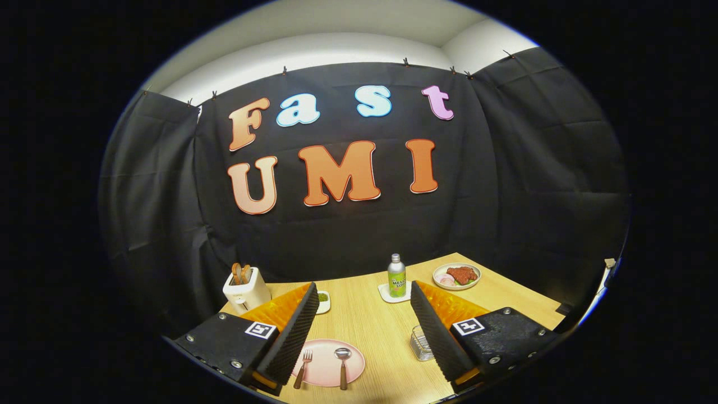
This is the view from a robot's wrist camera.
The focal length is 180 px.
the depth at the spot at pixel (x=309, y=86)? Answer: Its depth is about 78.0 centimetres.
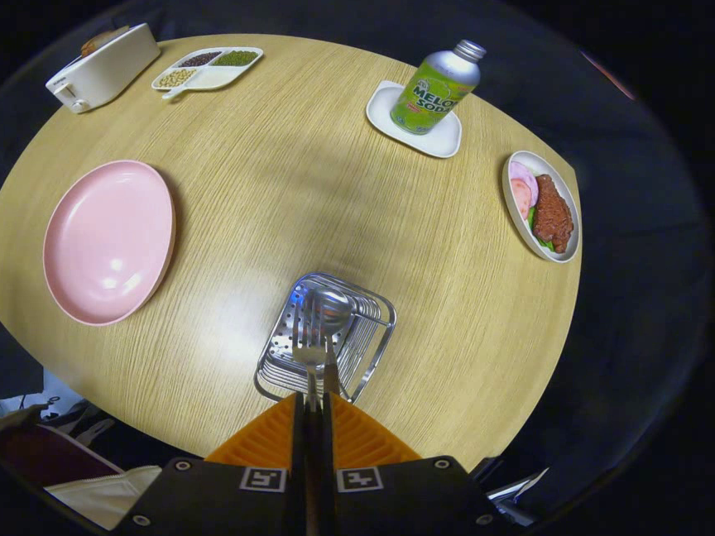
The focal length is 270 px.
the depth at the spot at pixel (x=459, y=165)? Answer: Its depth is about 34.6 centimetres.
